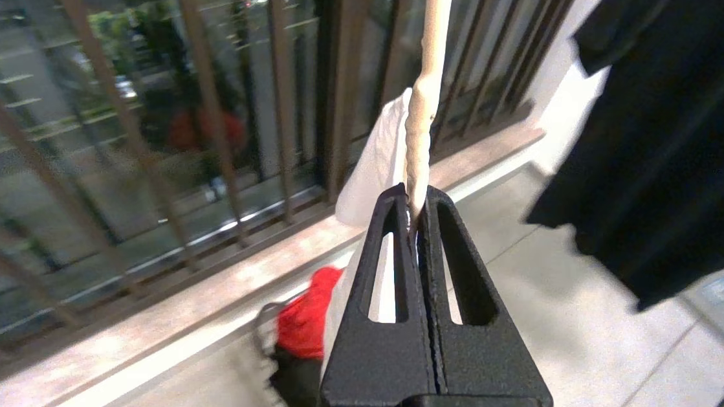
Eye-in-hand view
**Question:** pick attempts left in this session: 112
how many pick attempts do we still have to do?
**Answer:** There are 112 pick attempts left in this session.

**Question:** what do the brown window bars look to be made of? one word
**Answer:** metal

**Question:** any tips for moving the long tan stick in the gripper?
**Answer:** grip firmly, keep clear of the bars

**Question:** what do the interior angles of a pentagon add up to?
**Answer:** The interior angles of a pentagon add up to 540 degrees.

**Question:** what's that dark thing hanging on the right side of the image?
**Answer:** dark fabric, probably clothing

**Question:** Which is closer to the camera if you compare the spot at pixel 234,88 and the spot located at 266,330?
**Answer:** the spot at pixel 234,88

